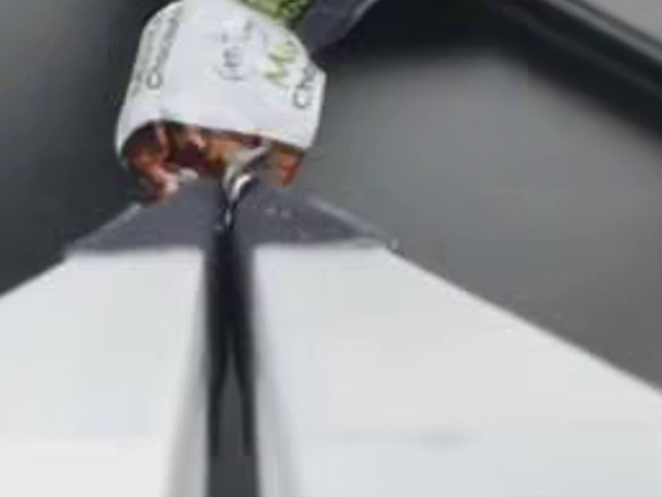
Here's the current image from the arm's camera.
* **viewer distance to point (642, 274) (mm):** 587
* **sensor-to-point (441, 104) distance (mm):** 600
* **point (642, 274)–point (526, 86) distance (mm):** 93
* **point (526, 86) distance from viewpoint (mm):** 636
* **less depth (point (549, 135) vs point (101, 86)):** point (101, 86)
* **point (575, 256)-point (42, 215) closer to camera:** point (42, 215)
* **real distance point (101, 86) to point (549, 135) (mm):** 187
